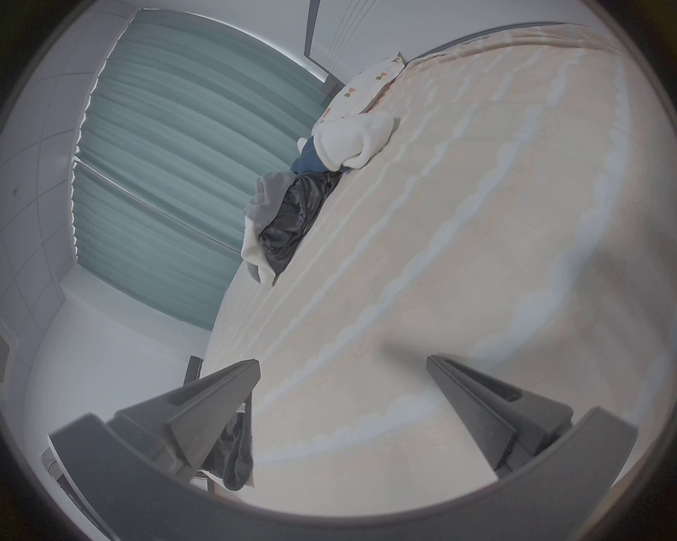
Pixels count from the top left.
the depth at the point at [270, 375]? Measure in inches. 9.4 in
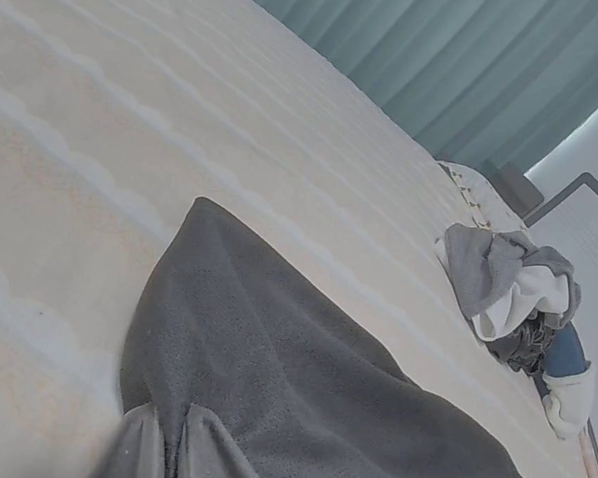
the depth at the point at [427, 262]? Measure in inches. 17.5 in
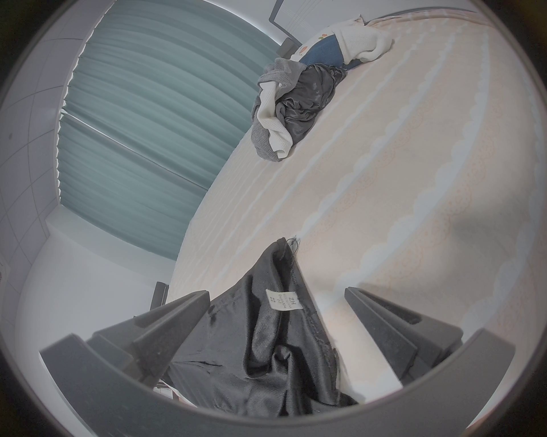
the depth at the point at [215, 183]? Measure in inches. 41.8 in
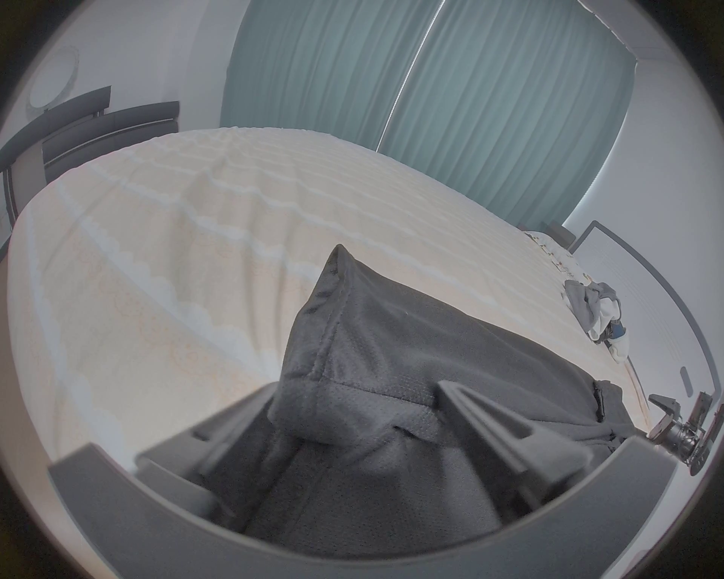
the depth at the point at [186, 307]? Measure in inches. 3.5 in
